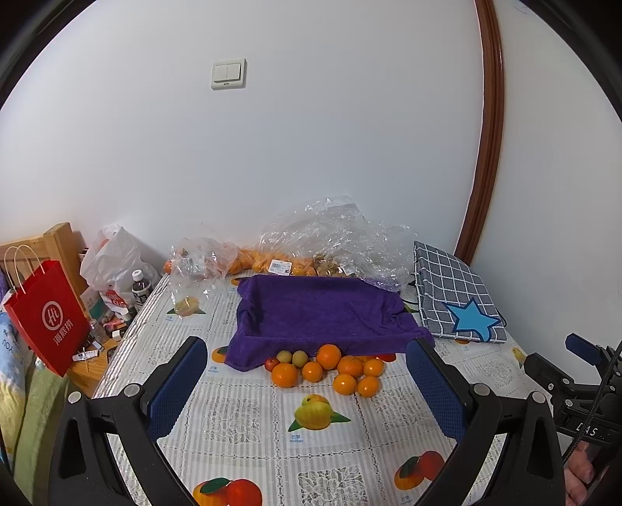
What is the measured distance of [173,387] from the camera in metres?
0.07

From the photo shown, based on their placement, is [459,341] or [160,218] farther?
[160,218]

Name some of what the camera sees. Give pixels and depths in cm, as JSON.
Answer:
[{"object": "purple towel", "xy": [318, 308], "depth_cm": 51.4}, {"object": "capped bottle", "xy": [139, 286], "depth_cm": 51.5}, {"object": "tablecloth", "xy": [248, 397], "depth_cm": 30.9}]

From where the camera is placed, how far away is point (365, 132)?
1.823 ft

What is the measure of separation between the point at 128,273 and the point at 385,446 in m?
0.70

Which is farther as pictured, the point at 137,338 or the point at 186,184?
the point at 186,184

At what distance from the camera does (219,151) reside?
0.55 metres

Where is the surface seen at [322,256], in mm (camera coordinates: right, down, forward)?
(41, -38, 652)

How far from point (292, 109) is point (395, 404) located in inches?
26.42

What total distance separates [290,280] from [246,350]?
9.03 inches

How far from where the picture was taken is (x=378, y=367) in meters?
0.35

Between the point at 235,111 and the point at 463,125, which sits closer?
the point at 235,111

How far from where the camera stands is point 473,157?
0.59m

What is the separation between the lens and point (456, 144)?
57.1 centimetres

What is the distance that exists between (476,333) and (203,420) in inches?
21.60

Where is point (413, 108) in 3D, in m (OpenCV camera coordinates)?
(0.304, -0.460, 0.516)

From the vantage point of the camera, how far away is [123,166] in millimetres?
514

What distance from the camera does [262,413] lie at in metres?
0.29
